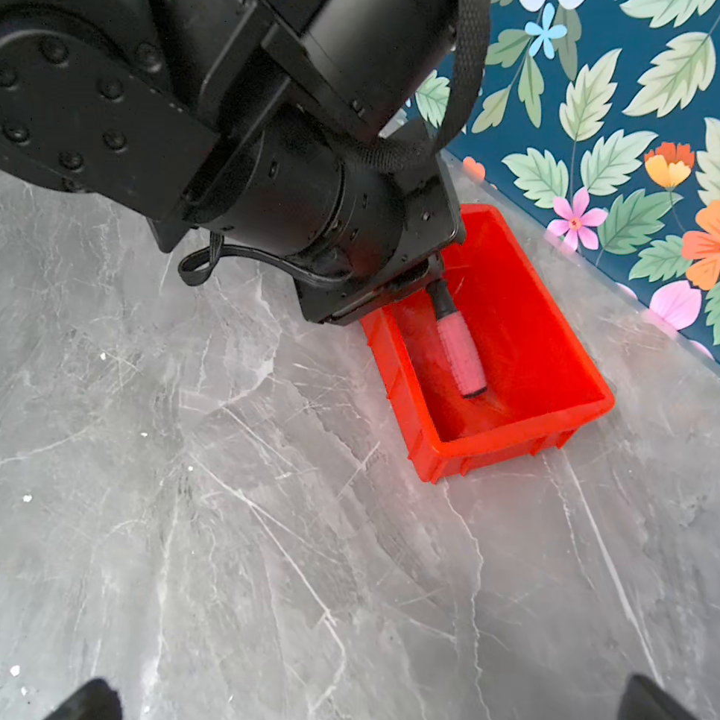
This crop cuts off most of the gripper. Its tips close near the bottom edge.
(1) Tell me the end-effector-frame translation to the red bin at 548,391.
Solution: 15.0 cm right / 6.1 cm down / 28.7 cm forward
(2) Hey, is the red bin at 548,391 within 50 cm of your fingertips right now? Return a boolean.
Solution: True
